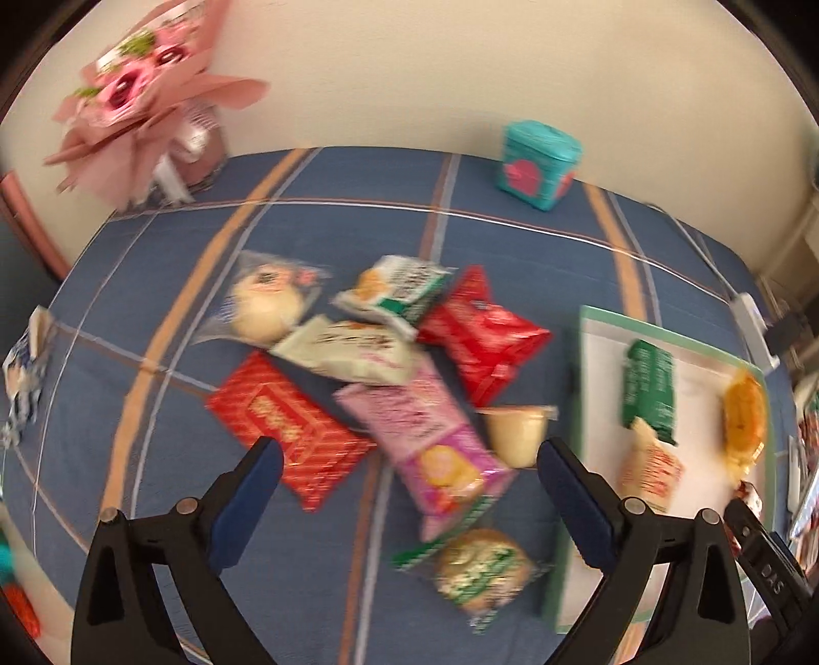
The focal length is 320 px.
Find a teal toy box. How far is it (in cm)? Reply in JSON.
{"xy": [541, 155], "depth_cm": 25.2}
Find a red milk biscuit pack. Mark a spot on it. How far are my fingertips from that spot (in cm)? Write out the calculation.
Where the fingertips would meet: pixel (407, 433), depth ≈ 13.1 cm
Red milk biscuit pack: pixel (487, 340), depth ≈ 18.5 cm
Ahead = object depth - fingertip depth = 18.5 - 13.1 = 5.4 cm
Right of the fingertips ≈ 4.8 cm
Down from the fingertips ≈ -4.1 cm
Straight-line distance = √(ahead² + right² + down²) = √(5.4² + 4.8² + (-4.1)²) = 8.3 cm
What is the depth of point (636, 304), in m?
0.246
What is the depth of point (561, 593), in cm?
12.2
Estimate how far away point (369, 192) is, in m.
0.312
